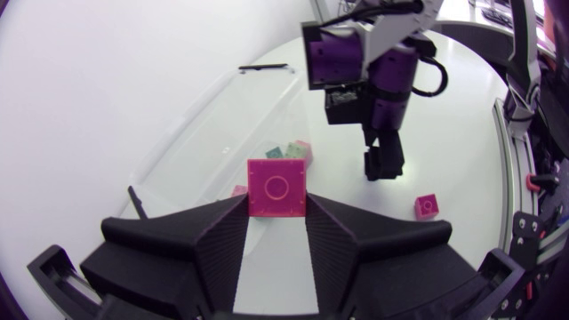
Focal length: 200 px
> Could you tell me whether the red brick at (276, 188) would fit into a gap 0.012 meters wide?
no
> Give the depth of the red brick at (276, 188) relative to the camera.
approx. 10.2 centimeters
